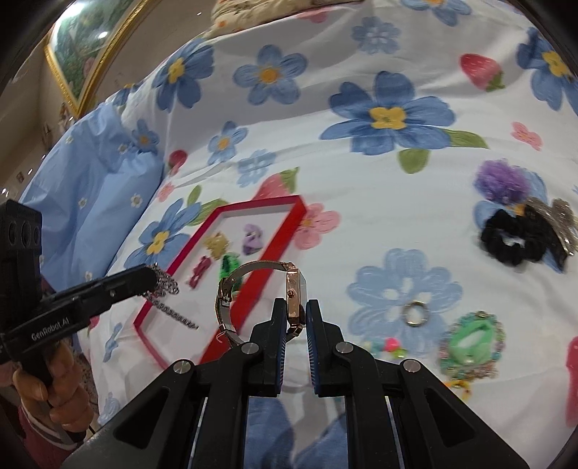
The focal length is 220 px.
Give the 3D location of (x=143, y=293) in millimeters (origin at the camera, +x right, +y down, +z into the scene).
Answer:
(-116, 35, 140)

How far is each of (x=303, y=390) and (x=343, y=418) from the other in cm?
4.3

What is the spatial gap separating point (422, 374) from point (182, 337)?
0.29 m

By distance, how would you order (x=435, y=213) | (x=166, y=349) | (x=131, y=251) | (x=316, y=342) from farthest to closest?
1. (x=131, y=251)
2. (x=166, y=349)
3. (x=435, y=213)
4. (x=316, y=342)

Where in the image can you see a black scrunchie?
(513, 242)

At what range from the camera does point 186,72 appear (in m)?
0.42

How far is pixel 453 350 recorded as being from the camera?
125 millimetres

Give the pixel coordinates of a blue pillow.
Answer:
(90, 188)

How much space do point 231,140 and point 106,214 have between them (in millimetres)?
501

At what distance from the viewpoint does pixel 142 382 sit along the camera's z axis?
0.19 m

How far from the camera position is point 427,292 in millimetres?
177

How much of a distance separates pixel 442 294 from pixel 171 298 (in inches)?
15.18

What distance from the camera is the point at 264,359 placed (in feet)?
0.24

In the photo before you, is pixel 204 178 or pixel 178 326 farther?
pixel 204 178

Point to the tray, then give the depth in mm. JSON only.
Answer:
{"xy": [236, 314], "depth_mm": 231}

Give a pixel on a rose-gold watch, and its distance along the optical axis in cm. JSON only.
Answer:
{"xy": [294, 289], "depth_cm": 12.2}

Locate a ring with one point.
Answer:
(415, 313)

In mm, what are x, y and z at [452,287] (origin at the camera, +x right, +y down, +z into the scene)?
(147, 37, 166)

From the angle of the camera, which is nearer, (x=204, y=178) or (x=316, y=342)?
(x=316, y=342)

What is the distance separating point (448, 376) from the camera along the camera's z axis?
0.12m

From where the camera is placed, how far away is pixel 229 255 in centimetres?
31.7

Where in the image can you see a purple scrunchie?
(500, 180)

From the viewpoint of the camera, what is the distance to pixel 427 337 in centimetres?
15.2
